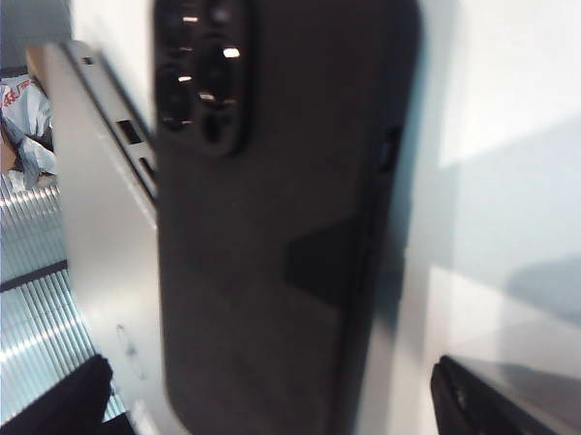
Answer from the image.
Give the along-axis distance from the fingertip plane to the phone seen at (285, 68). ~34 millimetres
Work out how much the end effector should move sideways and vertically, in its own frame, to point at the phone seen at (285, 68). right: 2 millimetres / up: 57 millimetres
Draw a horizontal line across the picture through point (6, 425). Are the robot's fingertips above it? yes
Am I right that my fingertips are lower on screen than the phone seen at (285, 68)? yes
